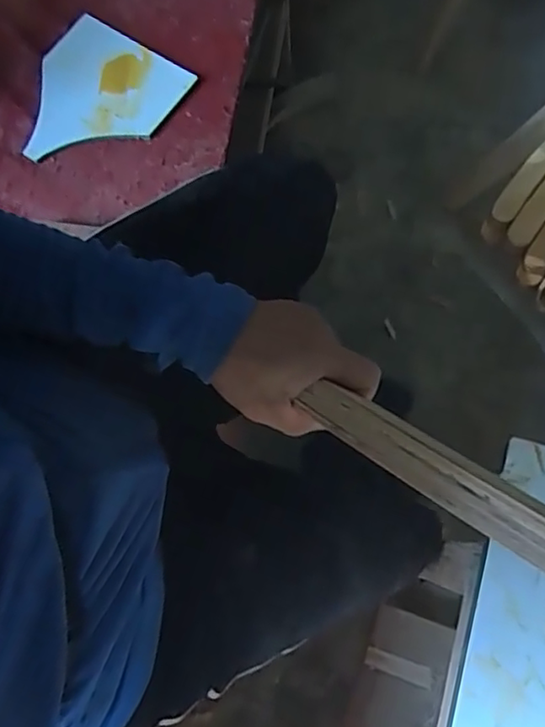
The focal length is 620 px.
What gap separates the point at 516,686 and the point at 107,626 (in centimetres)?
31.5

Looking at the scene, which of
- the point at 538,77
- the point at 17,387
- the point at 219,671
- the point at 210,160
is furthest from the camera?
the point at 538,77

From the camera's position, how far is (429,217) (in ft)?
4.600

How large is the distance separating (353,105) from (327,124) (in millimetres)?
80

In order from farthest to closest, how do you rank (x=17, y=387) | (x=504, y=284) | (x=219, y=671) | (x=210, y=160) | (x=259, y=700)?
(x=504, y=284)
(x=259, y=700)
(x=210, y=160)
(x=219, y=671)
(x=17, y=387)

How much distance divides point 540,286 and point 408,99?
0.673m

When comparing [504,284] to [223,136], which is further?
[504,284]

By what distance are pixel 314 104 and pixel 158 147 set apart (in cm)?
87.8

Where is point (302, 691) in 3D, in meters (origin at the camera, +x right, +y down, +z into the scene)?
(0.056, 0.608, 1.189)

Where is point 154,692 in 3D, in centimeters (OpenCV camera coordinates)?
(-8.9, 24.6, 47.9)

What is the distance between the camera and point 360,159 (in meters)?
1.509

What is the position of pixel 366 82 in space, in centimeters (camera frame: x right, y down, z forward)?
(22.1, -66.2, 142.8)

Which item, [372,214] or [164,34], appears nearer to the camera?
[164,34]

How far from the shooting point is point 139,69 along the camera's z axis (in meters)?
0.736

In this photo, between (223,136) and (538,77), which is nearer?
(223,136)

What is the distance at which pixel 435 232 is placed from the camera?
1.398m

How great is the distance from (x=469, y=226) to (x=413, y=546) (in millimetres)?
893

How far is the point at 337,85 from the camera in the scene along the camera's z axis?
1.446m

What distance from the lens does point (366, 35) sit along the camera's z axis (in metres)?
1.693

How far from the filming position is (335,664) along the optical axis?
121.6 cm

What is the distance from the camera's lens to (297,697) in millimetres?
1187

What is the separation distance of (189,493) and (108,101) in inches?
19.32

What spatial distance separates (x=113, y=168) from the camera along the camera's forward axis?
27.92 inches
